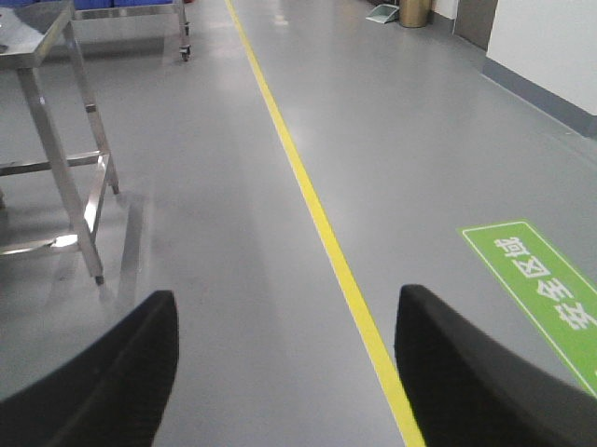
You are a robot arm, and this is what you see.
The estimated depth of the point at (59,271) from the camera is one hundred sixty centimetres.
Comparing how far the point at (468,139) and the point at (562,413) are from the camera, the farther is the point at (468,139).
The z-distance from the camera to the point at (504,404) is seven centimetres.
